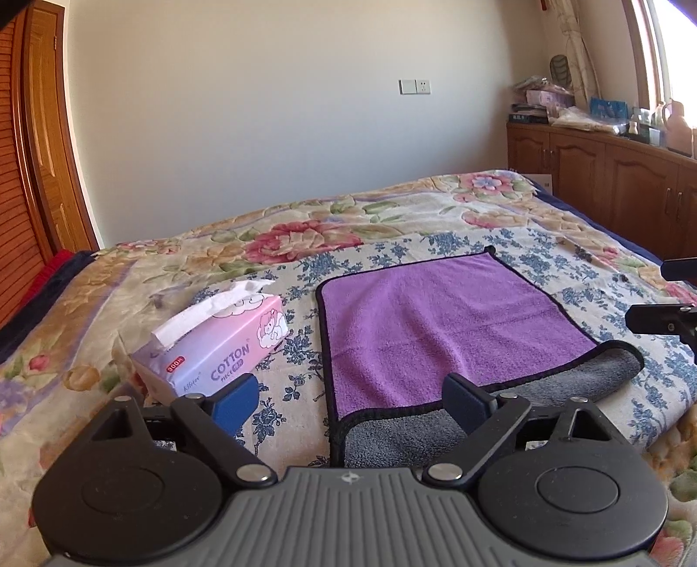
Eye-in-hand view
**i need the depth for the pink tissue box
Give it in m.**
0.262 metres or so.

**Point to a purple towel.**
(440, 323)

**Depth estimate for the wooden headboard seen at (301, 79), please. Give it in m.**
There isn't a wooden headboard in this view.

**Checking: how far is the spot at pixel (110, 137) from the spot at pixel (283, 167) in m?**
It comes to 0.982 metres.

